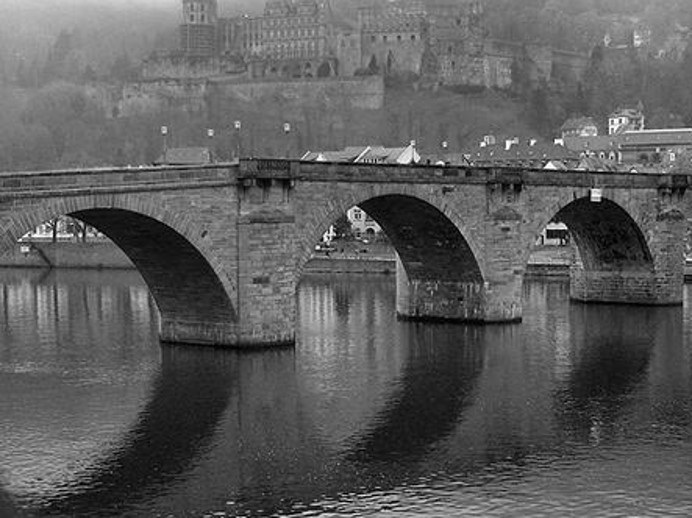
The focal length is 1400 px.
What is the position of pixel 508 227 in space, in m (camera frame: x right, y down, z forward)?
(6.34, -1.25, 54.65)

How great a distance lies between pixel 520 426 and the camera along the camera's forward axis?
33.7 m

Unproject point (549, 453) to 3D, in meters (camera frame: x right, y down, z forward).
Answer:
(4.42, 4.23, 30.38)

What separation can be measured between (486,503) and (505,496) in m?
0.63

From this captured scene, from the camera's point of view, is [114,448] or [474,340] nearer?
[114,448]

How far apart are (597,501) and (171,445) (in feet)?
33.3

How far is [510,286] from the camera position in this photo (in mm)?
55347

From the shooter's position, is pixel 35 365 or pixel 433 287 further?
pixel 433 287

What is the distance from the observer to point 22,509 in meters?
25.0

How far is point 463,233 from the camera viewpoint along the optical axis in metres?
53.0

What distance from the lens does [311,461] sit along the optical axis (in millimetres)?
29377

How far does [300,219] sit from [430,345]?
6969 mm

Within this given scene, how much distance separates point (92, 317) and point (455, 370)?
77.5 feet

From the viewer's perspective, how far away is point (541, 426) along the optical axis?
33.7 metres

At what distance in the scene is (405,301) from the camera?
57.6 m

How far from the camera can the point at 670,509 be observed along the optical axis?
2499 cm

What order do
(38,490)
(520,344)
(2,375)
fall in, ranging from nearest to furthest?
(38,490) → (2,375) → (520,344)

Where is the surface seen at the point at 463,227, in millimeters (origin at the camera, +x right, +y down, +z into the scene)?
(4423, -1208, 52876)

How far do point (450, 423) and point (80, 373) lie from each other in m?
13.4

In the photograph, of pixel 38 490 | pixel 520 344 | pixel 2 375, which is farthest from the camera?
pixel 520 344

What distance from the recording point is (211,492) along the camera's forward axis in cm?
2650

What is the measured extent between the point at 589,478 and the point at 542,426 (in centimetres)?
594

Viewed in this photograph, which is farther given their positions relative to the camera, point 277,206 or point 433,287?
point 433,287
